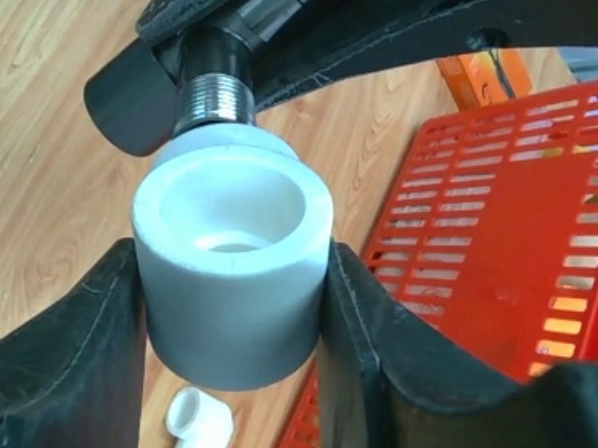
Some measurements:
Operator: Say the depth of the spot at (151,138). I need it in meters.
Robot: ~0.195 m
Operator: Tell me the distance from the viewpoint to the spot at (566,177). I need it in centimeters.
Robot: ~50.8 cm
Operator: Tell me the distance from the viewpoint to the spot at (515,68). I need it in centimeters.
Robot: ~75.6 cm
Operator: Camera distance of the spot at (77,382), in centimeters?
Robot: ~7.7 cm
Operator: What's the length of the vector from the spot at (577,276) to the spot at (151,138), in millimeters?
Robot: ~348 mm
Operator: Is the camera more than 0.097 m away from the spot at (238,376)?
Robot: yes
